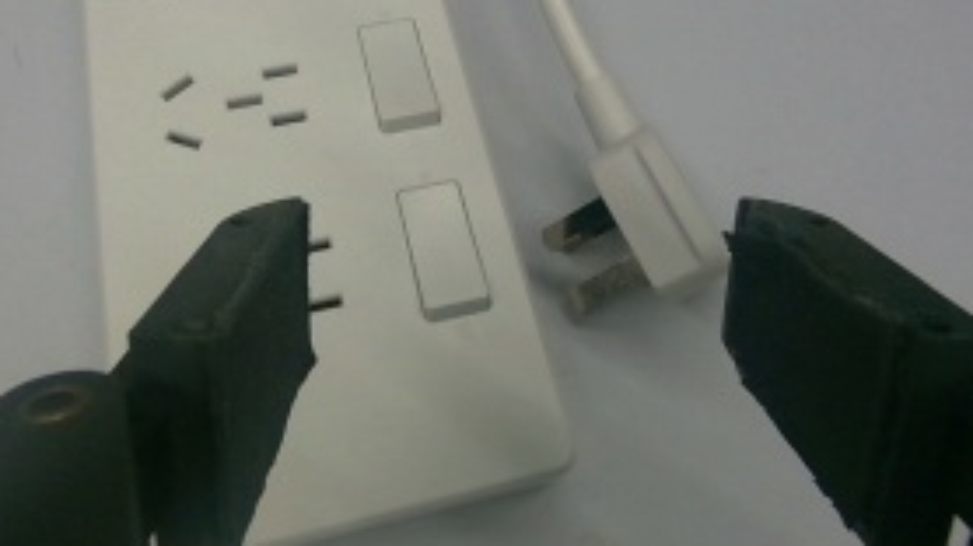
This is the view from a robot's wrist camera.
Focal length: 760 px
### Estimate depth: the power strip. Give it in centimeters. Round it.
17 cm

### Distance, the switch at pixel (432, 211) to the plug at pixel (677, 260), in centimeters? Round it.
5 cm

